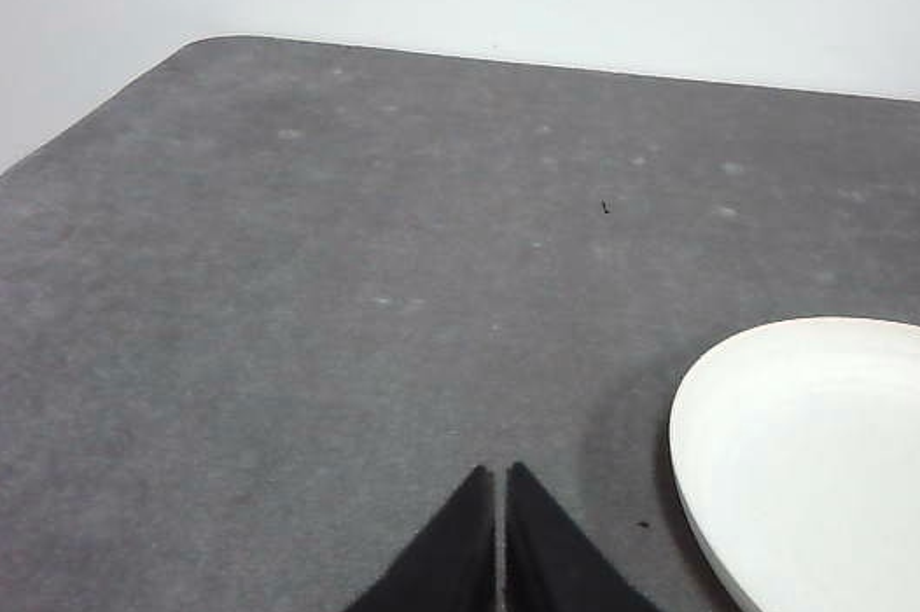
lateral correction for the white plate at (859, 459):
Right
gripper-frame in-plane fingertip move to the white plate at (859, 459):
Right by 14.0 centimeters, down by 9.8 centimeters
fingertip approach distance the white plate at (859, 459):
16.7 centimeters
